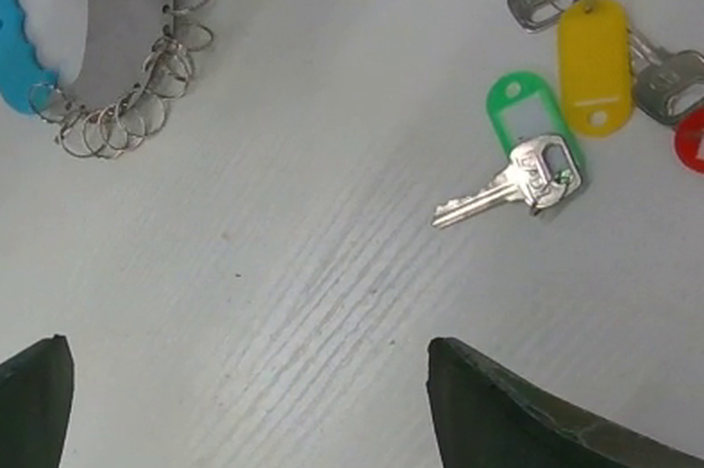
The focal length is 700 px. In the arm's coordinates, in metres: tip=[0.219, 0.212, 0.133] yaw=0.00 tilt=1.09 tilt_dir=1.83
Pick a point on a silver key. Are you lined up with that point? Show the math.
Silver key: pixel (529, 181)
Going straight down, the gripper lands at: (399, 358)
Error right in the picture ~ 0.050 m
Error up in the picture ~ 0.060 m
Picture right, in the arm's axes = (cos(yaw), sin(yaw)) = (cos(0.00), sin(0.00)) = (1.000, 0.000)
Picture up, in the arm's axes = (-sin(yaw), cos(yaw)) = (0.000, 1.000)
Move = error right * picture right + error up * picture up = 0.050 * (1.000, 0.000) + 0.060 * (0.000, 1.000) = (0.050, 0.060) m
New position = tip + move = (0.219, 0.212) + (0.050, 0.060) = (0.269, 0.272) m
Distance to move = sqrt(0.050**2 + 0.060**2) = 0.078 m
Lined up (within 0.02 m)? 0.078 >= 0.02, so no
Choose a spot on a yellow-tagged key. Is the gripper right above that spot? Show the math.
Yellow-tagged key: pixel (597, 104)
Going straight down, the gripper lands at: (399, 358)
Error right in the picture ~ 0.073 m
Error up in the picture ~ 0.085 m
Picture right, in the arm's axes = (cos(yaw), sin(yaw)) = (cos(0.00), sin(0.00)) = (1.000, 0.000)
Picture up, in the arm's axes = (-sin(yaw), cos(yaw)) = (0.000, 1.000)
Move = error right * picture right + error up * picture up = 0.073 * (1.000, 0.000) + 0.085 * (0.000, 1.000) = (0.073, 0.085) m
New position = tip + move = (0.219, 0.212) + (0.073, 0.085) = (0.292, 0.297) m
Distance to move = sqrt(0.073**2 + 0.085**2) = 0.112 m
Lined up (within 0.02 m)? 0.112 >= 0.02, so no
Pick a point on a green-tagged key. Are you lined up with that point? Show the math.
Green-tagged key: pixel (526, 113)
Going straight down, the gripper lands at: (399, 358)
Error right in the picture ~ 0.050 m
Error up in the picture ~ 0.086 m
Picture right, in the arm's axes = (cos(yaw), sin(yaw)) = (cos(0.00), sin(0.00)) = (1.000, 0.000)
Picture up, in the arm's axes = (-sin(yaw), cos(yaw)) = (0.000, 1.000)
Move = error right * picture right + error up * picture up = 0.050 * (1.000, 0.000) + 0.086 * (0.000, 1.000) = (0.050, 0.086) m
New position = tip + move = (0.219, 0.212) + (0.050, 0.086) = (0.269, 0.298) m
Distance to move = sqrt(0.050**2 + 0.086**2) = 0.099 m
Lined up (within 0.02 m)? 0.099 >= 0.02, so no
